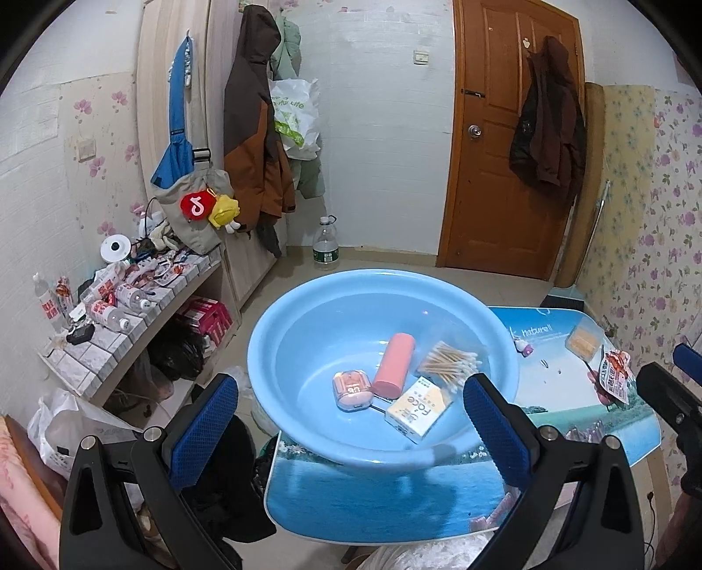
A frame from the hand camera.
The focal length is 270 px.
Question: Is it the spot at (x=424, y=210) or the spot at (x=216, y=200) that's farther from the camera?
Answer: Looks like the spot at (x=424, y=210).

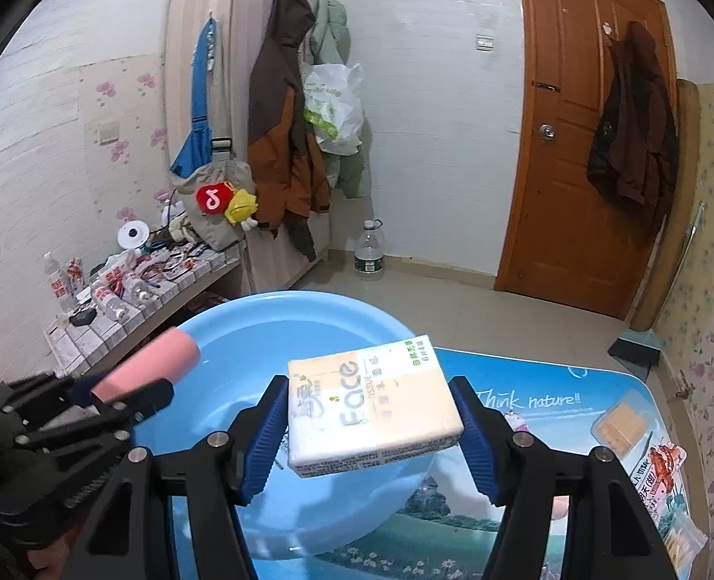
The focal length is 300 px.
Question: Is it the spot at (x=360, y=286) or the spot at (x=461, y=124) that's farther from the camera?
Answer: Looks like the spot at (x=360, y=286).

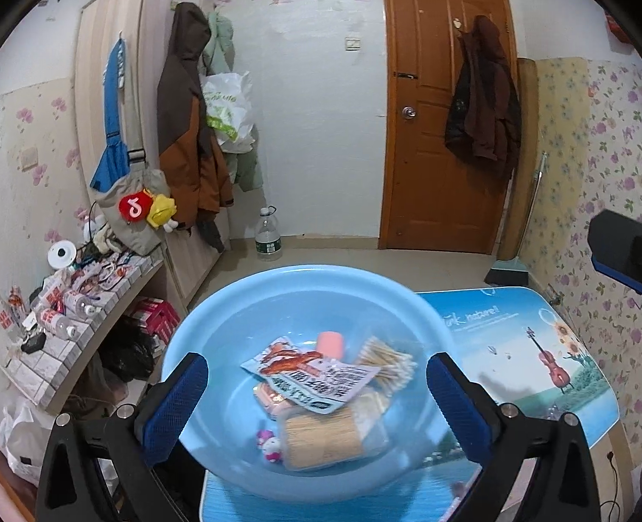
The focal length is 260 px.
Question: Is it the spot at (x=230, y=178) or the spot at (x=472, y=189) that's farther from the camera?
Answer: Looks like the spot at (x=472, y=189).

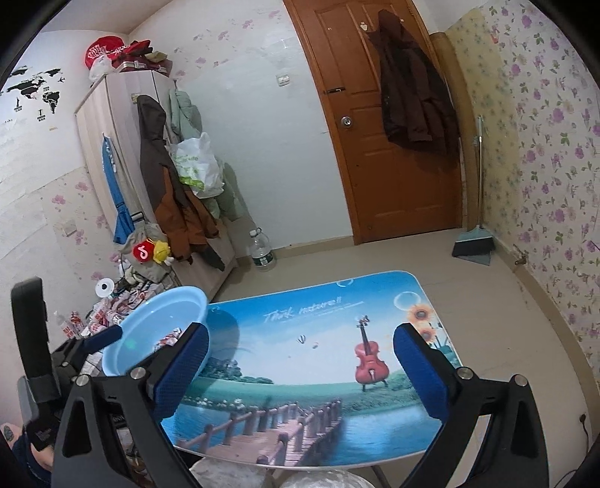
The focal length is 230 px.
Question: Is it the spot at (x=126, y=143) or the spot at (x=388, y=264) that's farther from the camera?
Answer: Looks like the spot at (x=388, y=264).

